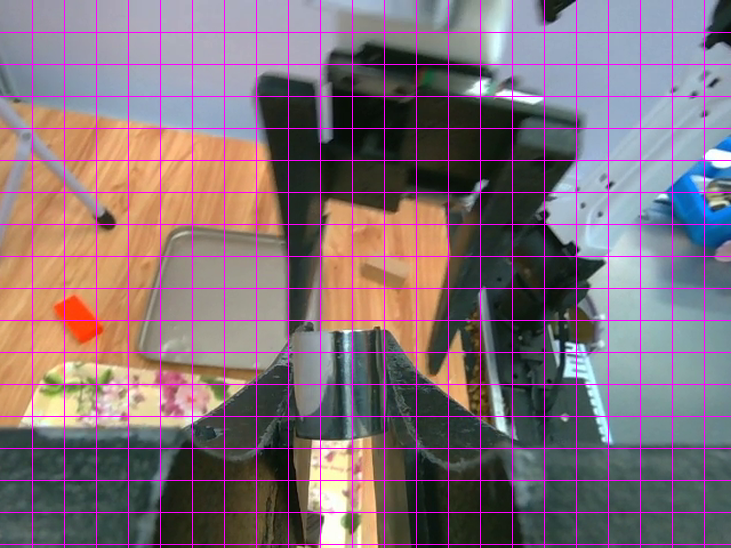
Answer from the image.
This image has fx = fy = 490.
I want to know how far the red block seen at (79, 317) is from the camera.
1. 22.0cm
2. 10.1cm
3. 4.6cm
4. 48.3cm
4
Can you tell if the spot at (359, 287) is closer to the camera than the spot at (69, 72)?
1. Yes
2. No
1
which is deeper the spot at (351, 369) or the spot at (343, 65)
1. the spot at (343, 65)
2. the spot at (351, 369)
1
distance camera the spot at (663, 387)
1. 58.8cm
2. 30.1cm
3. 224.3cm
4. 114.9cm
1
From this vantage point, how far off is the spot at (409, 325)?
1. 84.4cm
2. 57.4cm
2
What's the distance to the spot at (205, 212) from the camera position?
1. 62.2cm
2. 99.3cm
1
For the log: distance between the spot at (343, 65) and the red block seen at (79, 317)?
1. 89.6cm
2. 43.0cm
2
